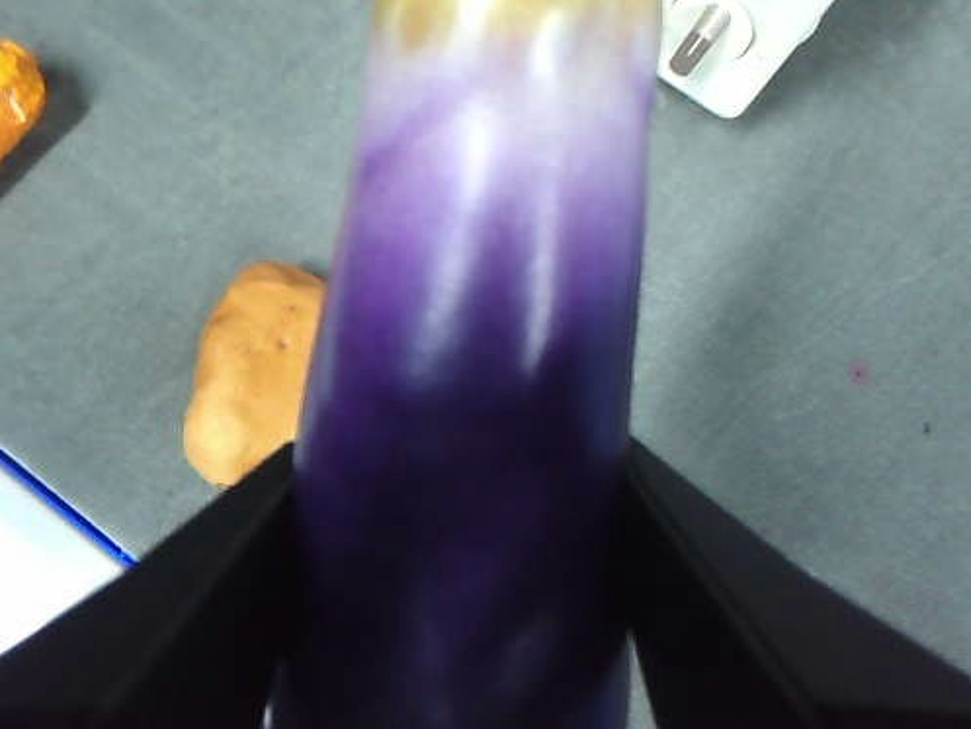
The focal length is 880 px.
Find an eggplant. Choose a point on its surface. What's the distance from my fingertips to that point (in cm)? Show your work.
Where the fingertips would meet: pixel (460, 468), depth ~ 12.3 cm
Eggplant: pixel (487, 341), depth ~ 10.0 cm
Ahead = object depth - fingertip depth = 10.0 - 12.3 = -2.3 cm
Right of the fingertips ~ 0.3 cm
Down from the fingertips ~ -2.0 cm
Total distance = sqrt(ahead**2 + right**2 + down**2) = sqrt((-2.3)**2 + 0.3**2 + (-2.0)**2) = 3.1 cm
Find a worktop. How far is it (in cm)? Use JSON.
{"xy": [829, 380], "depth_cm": 40.4}
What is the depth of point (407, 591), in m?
0.10
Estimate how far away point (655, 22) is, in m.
0.11
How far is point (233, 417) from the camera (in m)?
0.32
